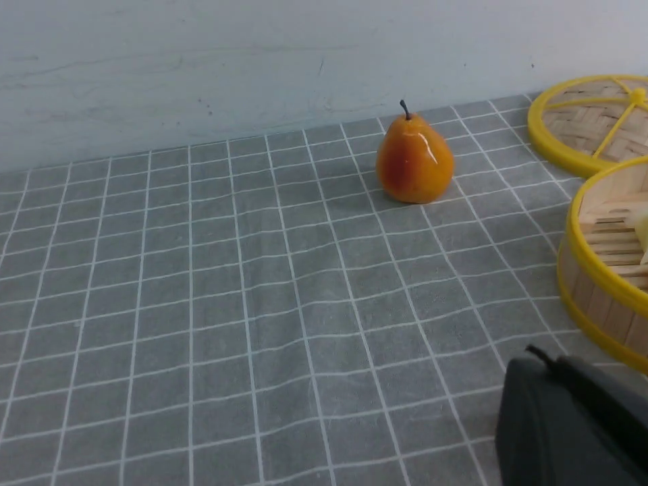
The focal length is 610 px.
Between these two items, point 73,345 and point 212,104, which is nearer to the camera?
point 73,345

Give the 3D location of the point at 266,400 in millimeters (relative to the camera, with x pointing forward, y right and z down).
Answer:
(459, -43, 120)

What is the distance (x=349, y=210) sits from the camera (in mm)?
627

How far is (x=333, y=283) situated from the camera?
1.799 feet

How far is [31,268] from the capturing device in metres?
0.59

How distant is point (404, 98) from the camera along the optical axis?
0.74 m

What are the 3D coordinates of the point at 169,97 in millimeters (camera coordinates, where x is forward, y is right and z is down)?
(684, -173, -163)

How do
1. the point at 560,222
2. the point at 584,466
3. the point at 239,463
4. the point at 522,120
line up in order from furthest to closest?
1. the point at 522,120
2. the point at 560,222
3. the point at 239,463
4. the point at 584,466

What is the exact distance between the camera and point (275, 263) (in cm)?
57.4

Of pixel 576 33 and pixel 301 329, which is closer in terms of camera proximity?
pixel 301 329

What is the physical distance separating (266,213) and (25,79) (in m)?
0.29

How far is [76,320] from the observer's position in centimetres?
53.6

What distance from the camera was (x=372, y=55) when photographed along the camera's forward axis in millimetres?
691

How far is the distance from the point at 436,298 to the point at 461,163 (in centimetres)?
21.1

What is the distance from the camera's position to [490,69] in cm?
73.0

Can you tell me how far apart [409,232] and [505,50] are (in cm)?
27.7

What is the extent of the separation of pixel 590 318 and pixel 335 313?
19.9 cm

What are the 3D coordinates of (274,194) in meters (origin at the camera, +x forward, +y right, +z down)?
(0.660, -0.054, -0.053)

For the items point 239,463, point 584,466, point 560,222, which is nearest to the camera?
point 584,466

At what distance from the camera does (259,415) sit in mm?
451

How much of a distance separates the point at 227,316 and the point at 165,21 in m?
0.32

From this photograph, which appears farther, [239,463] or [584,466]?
[239,463]

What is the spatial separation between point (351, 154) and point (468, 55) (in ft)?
0.58
